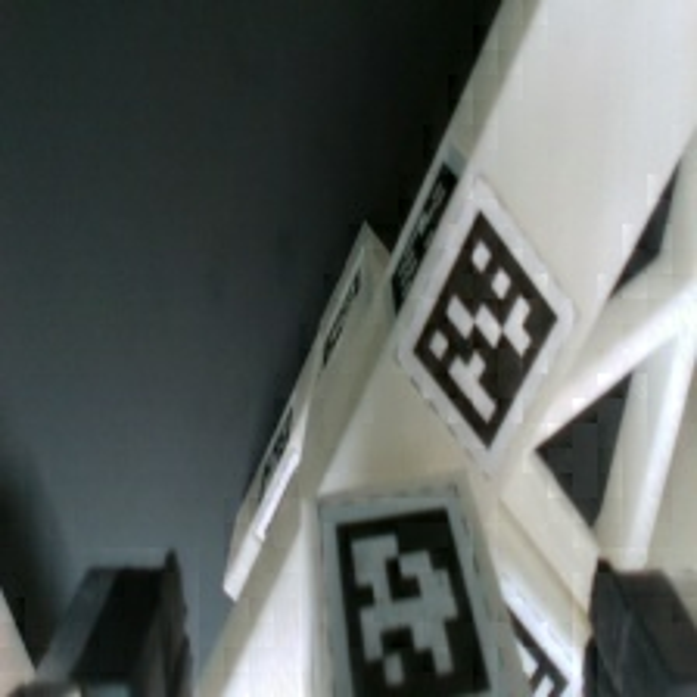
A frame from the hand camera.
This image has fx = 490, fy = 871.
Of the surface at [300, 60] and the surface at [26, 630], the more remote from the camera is the surface at [26, 630].
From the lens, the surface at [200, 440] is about 20.7cm away.
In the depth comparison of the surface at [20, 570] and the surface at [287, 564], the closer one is the surface at [287, 564].
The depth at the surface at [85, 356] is 20.1cm.
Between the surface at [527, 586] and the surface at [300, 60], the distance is 12.8cm.
